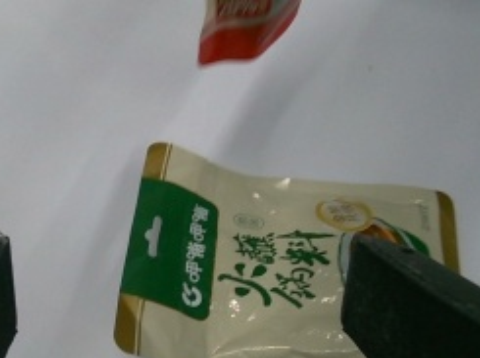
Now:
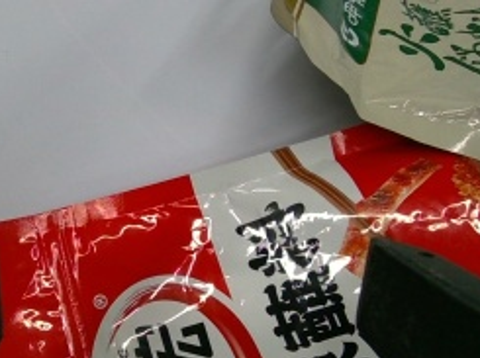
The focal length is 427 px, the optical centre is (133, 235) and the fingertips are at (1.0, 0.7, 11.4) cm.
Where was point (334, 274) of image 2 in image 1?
out of view
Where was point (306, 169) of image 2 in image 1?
out of view
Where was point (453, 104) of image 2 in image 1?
[276, 345]
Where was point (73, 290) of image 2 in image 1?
out of view
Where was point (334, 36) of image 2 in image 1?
[176, 315]
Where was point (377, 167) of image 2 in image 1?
out of view
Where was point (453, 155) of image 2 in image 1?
out of view
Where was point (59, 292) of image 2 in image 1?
out of view
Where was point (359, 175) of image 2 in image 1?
out of view
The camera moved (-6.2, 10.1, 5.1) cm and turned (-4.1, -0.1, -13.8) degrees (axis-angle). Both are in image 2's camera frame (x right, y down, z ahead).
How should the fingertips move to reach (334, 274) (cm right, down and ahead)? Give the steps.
Match in image 1: out of view, so can't triangulate
Estimated depth ≈ 15.3 cm
Right of the camera = (x − centre x) × depth ÷ focal length = (334 − 133) × 15.3 ÷ 427 = 7.2 cm
Down from the camera = (y − centre y) × depth ÷ focal length = (274 − 235) × 15.3 ÷ 427 = 1.4 cm
From the fingertips = (right, down, depth) − fingertips = (7.2, 1.4, 15.3) − (1.0, 0.7, 11.4) = (6.2, 0.7, 3.9) cm
Between the fingers? no
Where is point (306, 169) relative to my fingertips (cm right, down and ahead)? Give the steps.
Match in image 1: out of view, so can't triangulate
Estimated depth ≈ 16.7 cm
Right of the camera = (x − centre x) × depth ÷ focal length = (306 − 133) × 16.7 ÷ 427 = 6.8 cm
Down from the camera = (y − centre y) × depth ÷ focal length = (169 − 235) × 16.7 ÷ 427 = -2.6 cm
From the fingertips = (right, down, depth) − fingertips = (6.8, -2.6, 16.7) − (1.0, 0.7, 11.4) = (5.8, -3.3, 5.3) cm
Between the fingers? no
